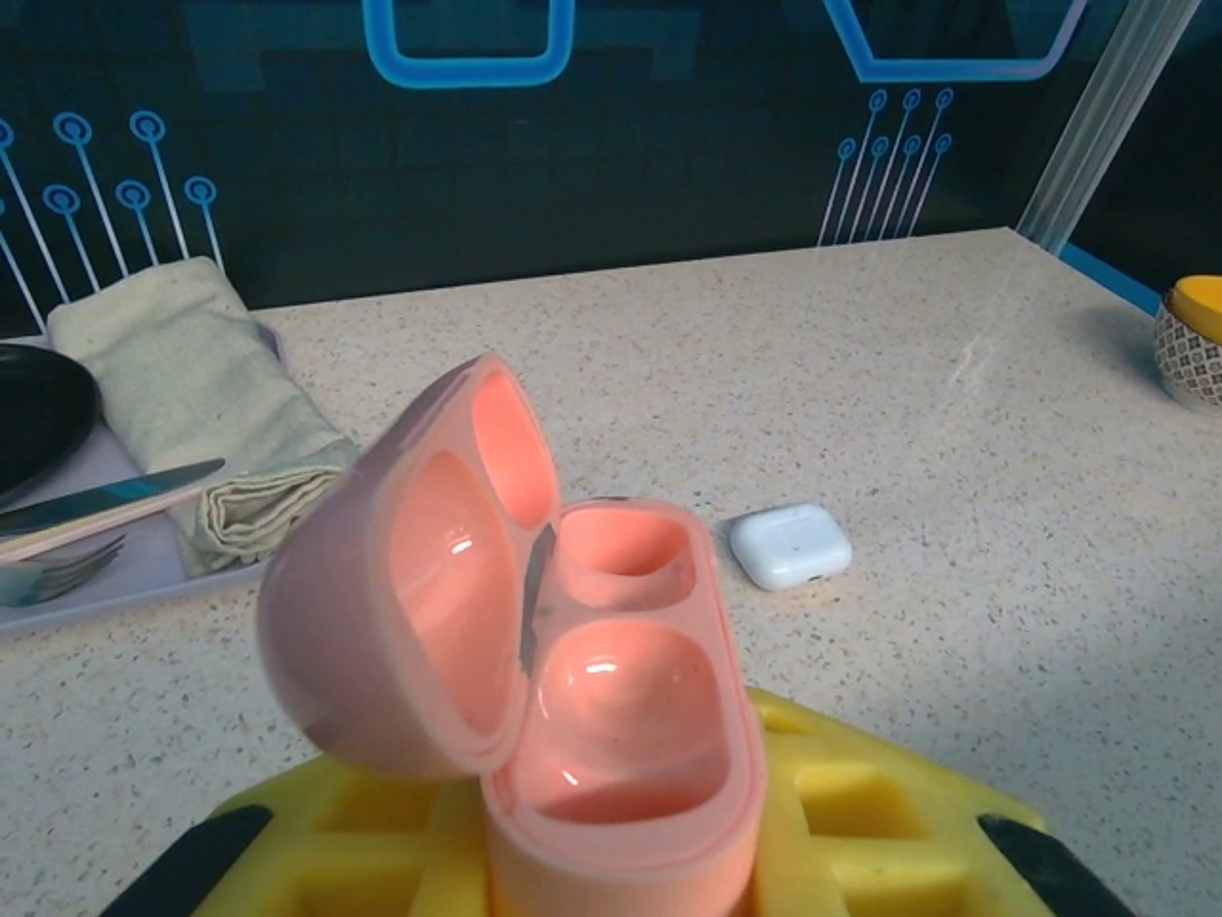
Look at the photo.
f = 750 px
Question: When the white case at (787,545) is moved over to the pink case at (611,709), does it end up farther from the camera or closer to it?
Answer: Closer

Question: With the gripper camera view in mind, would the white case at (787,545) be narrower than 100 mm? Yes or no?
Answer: Yes

